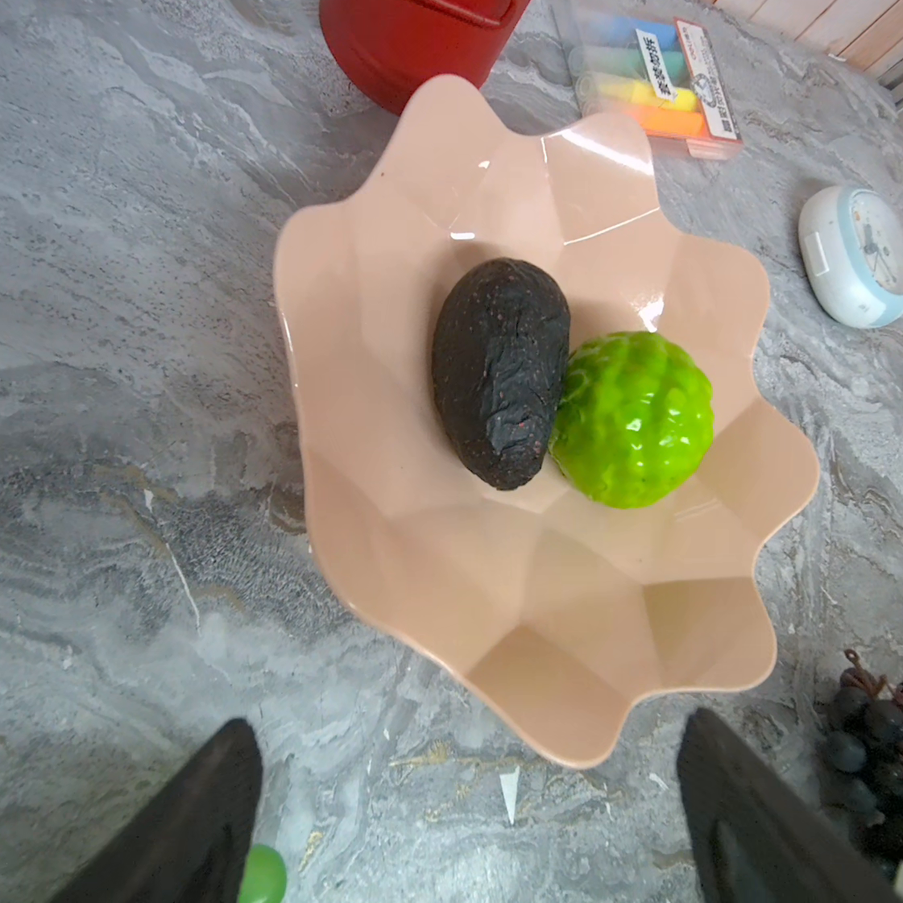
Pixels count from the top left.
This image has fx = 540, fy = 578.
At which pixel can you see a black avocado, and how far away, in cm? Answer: [498, 373], 21.2 cm
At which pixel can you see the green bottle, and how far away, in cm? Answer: I can't tell, because I don't see any green bottle.
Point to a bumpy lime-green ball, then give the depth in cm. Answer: [631, 421], 22.5 cm
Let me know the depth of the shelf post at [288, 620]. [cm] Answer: I don't see any shelf post in this image.
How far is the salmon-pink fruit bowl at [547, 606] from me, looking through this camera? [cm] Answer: Approximately 23.2 cm.
